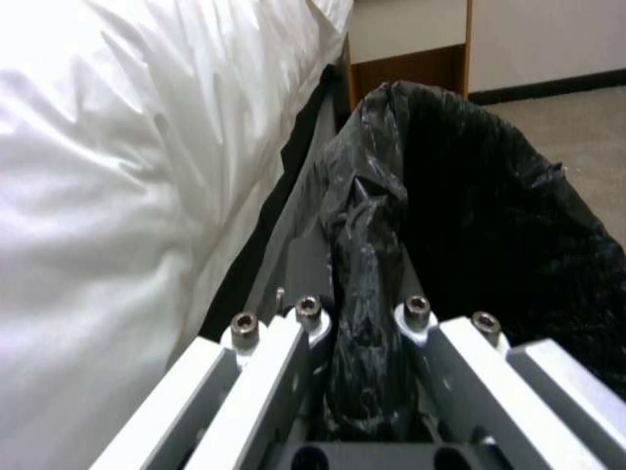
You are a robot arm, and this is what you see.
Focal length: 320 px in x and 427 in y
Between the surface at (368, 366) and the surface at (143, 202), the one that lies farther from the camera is the surface at (143, 202).
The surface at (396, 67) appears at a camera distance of 1.150 meters.
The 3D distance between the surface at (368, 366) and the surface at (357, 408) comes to 0.008 meters.
